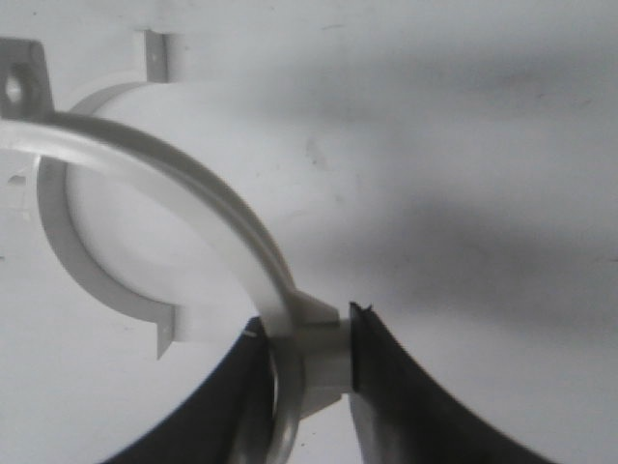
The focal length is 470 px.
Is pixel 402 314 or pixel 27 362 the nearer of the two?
pixel 402 314

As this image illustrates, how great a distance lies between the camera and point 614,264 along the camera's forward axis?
215 mm

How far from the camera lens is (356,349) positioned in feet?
0.340

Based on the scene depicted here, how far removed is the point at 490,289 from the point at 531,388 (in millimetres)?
54

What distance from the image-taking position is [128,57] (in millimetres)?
219

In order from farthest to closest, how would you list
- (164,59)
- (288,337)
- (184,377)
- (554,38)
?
(184,377) → (164,59) → (554,38) → (288,337)

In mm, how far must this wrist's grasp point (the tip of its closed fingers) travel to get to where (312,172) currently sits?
118

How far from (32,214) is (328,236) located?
13.8 cm

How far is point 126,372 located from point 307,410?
0.583ft

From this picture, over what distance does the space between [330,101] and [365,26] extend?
34 mm

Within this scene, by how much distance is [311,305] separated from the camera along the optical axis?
0.107m

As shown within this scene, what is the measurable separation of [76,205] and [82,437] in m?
0.134

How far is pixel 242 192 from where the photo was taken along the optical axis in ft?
0.746

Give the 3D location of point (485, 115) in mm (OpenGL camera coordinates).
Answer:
(78, 46, -208)

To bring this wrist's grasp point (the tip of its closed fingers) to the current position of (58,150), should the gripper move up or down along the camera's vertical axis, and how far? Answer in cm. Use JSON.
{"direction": "up", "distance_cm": 4.5}

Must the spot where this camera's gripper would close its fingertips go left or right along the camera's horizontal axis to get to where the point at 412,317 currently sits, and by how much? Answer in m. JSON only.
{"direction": "right", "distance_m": 0.049}

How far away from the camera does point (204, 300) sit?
24.1 cm

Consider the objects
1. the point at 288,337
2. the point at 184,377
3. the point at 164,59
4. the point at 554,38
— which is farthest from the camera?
the point at 184,377

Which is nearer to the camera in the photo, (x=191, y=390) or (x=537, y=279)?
(x=537, y=279)

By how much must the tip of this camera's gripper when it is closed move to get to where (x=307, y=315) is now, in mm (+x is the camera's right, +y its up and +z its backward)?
(-3, 11, 9)

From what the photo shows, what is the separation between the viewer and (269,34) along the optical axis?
8.28 inches

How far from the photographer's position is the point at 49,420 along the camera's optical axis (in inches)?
10.60

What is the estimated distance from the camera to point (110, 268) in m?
0.241

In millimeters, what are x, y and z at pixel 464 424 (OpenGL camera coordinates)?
(23, -29, -69)

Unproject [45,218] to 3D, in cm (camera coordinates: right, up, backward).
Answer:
(-12.1, 0.1, -22.3)

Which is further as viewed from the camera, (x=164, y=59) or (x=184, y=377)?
(x=184, y=377)

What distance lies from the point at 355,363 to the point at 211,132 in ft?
0.491
